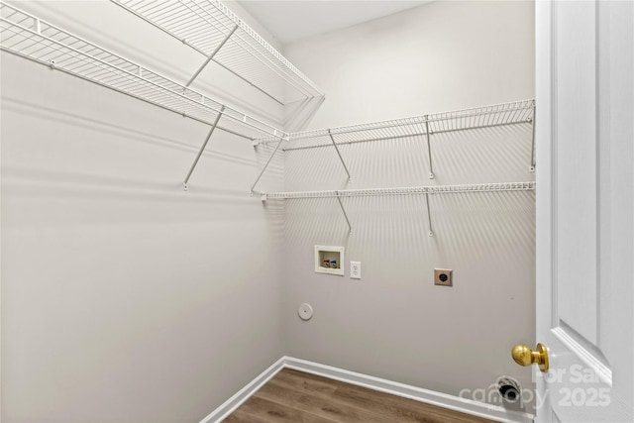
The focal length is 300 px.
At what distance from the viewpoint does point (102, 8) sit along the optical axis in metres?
1.14

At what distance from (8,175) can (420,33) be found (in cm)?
207

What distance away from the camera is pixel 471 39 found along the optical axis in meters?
1.69

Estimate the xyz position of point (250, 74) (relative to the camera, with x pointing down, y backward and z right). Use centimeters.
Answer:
(-88, -192, -43)

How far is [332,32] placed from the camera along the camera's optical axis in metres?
2.08

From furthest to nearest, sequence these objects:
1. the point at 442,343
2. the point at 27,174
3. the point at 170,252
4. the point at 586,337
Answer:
the point at 442,343, the point at 170,252, the point at 27,174, the point at 586,337

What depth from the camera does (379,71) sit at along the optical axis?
1921 millimetres

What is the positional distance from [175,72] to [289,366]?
2.01 meters

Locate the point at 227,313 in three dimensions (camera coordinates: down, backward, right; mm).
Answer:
(591, -1718, -519)

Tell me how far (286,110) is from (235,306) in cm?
144

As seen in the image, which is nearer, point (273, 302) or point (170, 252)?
point (170, 252)

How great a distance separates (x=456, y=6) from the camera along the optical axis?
5.68 feet

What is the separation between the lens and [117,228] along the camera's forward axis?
118cm

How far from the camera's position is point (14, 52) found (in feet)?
2.54

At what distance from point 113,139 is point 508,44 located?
199 cm

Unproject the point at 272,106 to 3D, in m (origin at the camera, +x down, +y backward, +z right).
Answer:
(-0.76, -2.15, -0.32)

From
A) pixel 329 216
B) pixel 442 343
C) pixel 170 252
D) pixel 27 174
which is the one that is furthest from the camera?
pixel 329 216

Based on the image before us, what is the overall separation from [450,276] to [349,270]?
63 cm

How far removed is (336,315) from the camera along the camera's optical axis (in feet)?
6.72

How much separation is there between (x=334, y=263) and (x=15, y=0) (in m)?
1.86

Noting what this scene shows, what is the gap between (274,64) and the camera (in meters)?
1.87

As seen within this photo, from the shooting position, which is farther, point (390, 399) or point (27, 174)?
point (390, 399)

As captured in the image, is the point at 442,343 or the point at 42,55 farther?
the point at 442,343
